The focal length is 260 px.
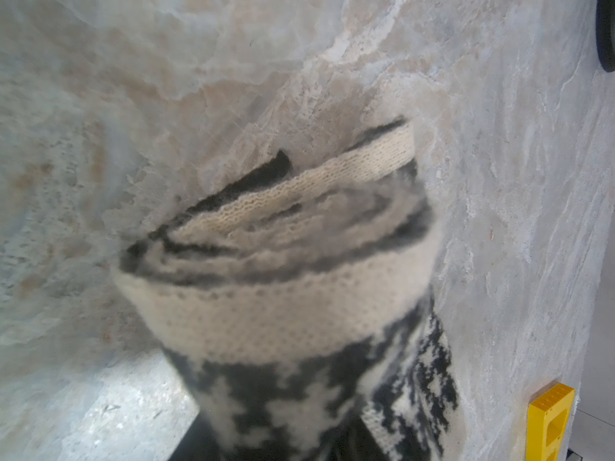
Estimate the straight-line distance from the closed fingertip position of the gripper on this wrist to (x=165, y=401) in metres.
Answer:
0.053

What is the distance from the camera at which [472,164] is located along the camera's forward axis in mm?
206

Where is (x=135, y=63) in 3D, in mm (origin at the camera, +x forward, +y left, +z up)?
(86, 61, 55)

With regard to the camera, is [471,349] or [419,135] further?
[471,349]

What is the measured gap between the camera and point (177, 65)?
9.3 cm

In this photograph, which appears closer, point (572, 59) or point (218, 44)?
point (218, 44)

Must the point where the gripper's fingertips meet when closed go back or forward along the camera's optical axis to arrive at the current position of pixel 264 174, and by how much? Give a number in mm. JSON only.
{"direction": "forward", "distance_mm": 21}

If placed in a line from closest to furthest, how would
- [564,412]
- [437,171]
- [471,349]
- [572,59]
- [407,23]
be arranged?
[407,23] → [437,171] → [471,349] → [572,59] → [564,412]

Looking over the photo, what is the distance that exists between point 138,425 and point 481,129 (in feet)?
0.877

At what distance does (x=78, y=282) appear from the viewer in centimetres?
8.2

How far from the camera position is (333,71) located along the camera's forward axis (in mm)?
131

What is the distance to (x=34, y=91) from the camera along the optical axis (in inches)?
2.83

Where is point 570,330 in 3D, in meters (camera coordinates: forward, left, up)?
(0.372, -0.339, -0.122)

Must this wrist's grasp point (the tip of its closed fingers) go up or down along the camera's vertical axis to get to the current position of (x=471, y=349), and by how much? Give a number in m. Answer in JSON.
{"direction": "down", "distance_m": 0.044}

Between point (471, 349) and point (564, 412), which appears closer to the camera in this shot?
point (471, 349)

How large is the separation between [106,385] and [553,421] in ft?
1.615

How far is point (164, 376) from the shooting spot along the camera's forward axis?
0.328ft

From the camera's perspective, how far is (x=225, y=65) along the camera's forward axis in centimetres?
10.2

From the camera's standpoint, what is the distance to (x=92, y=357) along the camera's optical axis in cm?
8.6

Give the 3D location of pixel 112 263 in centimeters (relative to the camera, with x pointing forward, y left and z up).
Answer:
(8.7, 7.2, -1.1)

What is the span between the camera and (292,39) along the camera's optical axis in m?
0.117

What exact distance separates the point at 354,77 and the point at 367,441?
0.143 metres

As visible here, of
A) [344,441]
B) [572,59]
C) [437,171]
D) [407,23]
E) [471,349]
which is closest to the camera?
[344,441]

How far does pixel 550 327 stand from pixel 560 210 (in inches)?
5.15

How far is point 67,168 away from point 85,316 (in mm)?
49

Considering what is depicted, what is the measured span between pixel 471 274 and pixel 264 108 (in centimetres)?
20.4

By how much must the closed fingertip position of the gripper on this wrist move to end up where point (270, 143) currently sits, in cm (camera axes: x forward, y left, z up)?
(2.3, 0.7, 9.0)
